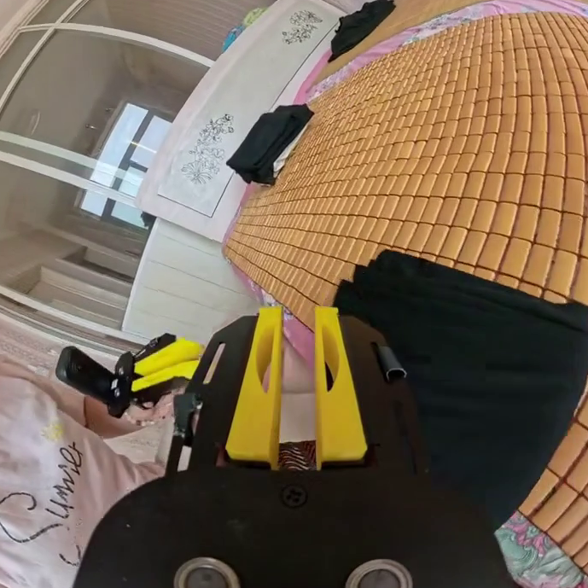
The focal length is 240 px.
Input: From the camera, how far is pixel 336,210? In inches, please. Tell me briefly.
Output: In camera coordinates, pixel 336,210 has a depth of 18.5 in.
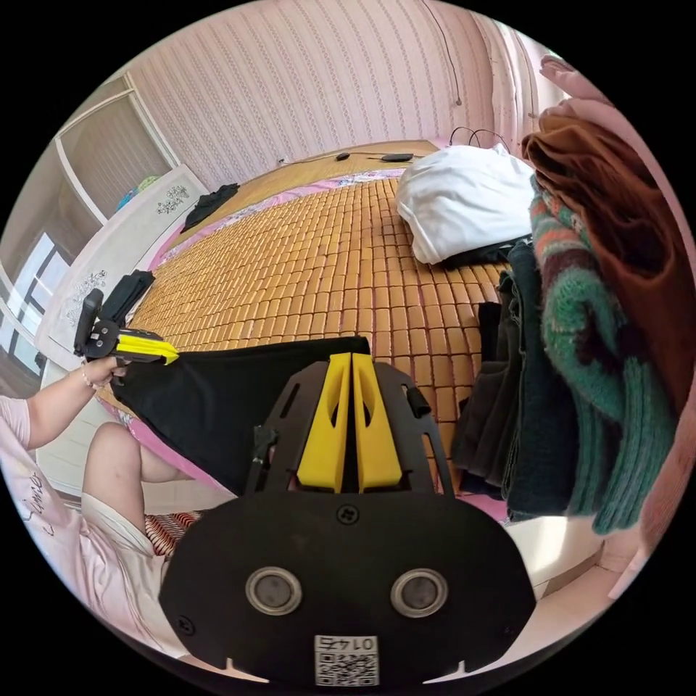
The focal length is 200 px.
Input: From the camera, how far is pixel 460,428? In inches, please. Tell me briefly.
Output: In camera coordinates, pixel 460,428 has a depth of 7.4 in.
